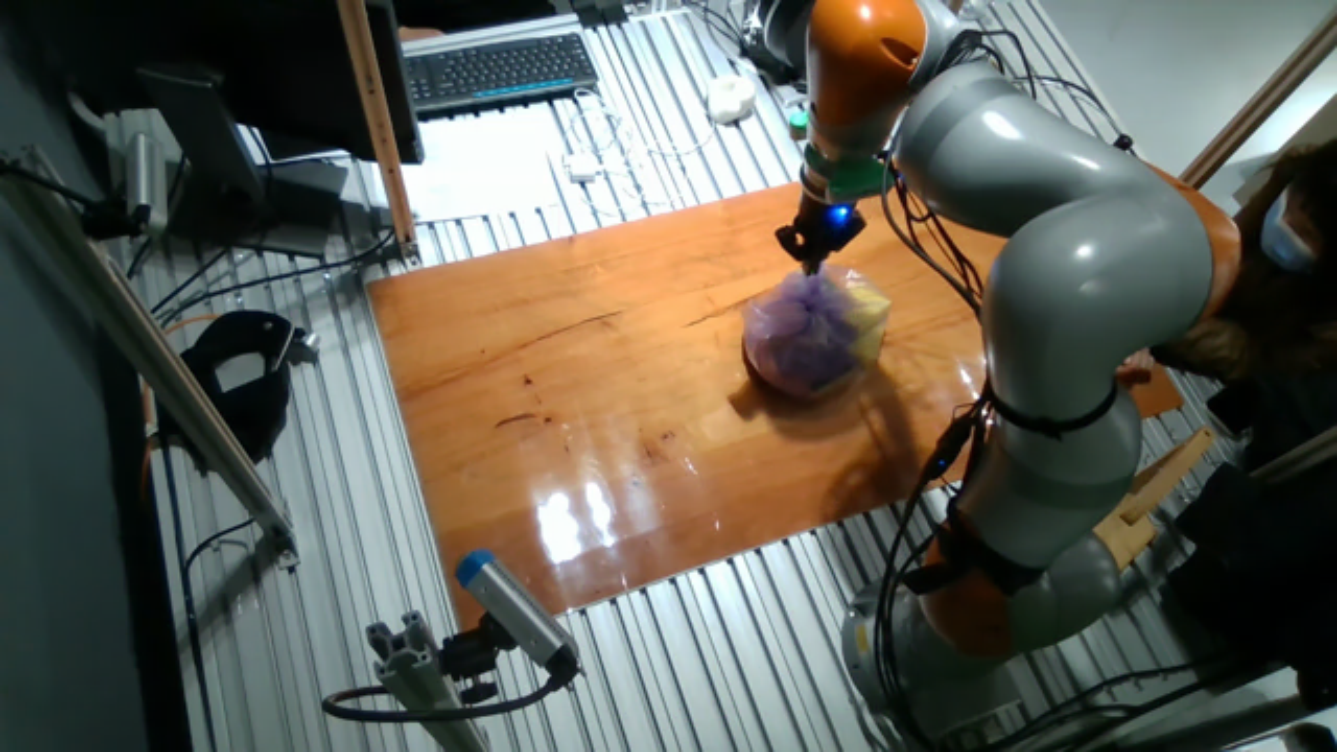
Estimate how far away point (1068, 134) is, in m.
0.84
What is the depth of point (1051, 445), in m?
0.84
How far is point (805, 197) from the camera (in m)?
1.22
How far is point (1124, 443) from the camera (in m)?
0.84
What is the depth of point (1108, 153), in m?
0.83
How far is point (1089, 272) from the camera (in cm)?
72.8
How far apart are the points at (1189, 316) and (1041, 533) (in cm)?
24.7
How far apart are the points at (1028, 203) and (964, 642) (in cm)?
44.1
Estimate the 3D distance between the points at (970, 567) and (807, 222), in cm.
50.8
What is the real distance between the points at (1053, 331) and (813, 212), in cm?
51.7
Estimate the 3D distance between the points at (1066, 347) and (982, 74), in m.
0.30
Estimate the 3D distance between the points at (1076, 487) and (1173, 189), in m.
0.27
